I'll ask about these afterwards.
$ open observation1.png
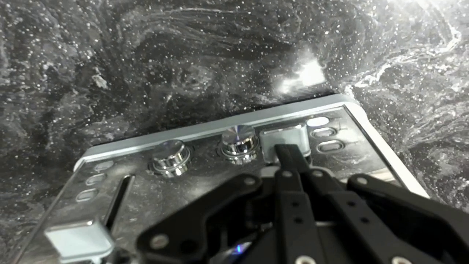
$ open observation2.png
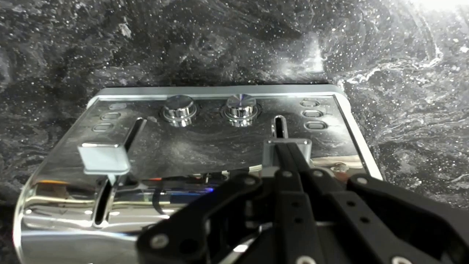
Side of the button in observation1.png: left.
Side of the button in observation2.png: left.
